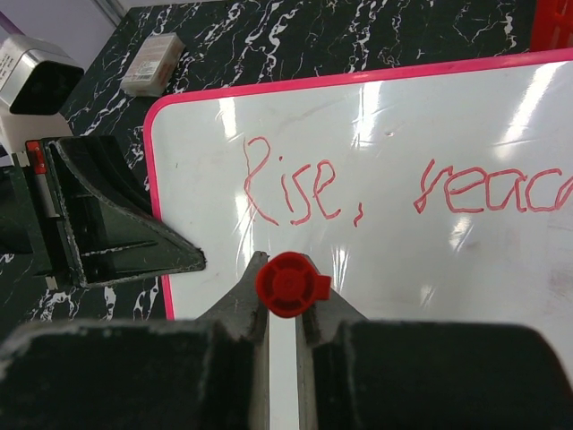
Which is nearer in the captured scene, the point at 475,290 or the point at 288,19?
the point at 475,290

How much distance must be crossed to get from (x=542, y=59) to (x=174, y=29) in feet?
2.049

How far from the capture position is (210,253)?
24.5cm

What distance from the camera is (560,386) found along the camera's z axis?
0.031m

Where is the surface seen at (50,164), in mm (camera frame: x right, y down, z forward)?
(-150, -34, 217)

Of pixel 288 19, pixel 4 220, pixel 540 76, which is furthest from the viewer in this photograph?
pixel 288 19

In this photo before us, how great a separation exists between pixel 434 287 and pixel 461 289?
0.015 meters

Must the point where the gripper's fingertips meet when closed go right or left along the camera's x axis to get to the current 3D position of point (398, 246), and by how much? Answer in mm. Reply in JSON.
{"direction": "right", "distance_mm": 66}

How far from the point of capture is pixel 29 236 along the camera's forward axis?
235 mm

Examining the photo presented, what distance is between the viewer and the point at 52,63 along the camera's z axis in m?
0.217

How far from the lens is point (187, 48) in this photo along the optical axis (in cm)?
59.0

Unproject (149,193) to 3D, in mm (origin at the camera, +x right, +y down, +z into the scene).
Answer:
(-107, -19, 266)

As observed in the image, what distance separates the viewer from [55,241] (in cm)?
23.0

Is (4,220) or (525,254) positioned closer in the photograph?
(525,254)

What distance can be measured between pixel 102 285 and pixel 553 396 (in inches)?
10.34

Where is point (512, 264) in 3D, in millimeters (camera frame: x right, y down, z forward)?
(123, 25, 192)

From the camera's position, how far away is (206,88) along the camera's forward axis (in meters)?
0.532

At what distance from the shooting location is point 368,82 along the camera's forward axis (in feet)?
0.647

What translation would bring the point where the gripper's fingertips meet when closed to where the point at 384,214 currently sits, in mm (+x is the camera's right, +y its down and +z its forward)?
(58, -22, 58)

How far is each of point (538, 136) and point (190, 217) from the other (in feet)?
0.695

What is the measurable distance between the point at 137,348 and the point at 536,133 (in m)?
0.210

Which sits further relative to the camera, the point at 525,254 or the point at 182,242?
the point at 182,242

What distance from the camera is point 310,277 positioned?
88 millimetres

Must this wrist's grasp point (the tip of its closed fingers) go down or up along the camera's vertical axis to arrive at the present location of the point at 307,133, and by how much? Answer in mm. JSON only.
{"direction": "up", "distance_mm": 71}

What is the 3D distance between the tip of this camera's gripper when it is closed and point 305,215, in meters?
0.076

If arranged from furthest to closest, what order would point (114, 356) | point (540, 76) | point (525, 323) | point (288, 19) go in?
point (288, 19) > point (525, 323) > point (540, 76) > point (114, 356)

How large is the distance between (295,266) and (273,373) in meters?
0.185
